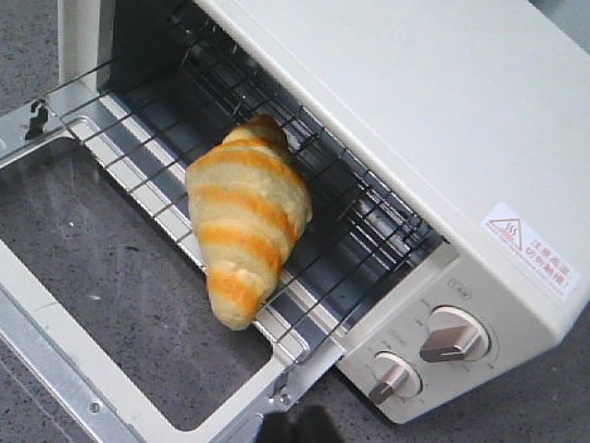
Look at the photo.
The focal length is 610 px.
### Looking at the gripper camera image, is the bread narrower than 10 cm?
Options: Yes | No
Yes

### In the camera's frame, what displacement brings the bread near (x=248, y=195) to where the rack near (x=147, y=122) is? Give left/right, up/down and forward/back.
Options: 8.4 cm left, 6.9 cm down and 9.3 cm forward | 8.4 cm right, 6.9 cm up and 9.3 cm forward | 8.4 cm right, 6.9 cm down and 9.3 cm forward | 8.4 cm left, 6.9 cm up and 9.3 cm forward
8.4 cm left, 6.9 cm up and 9.3 cm forward

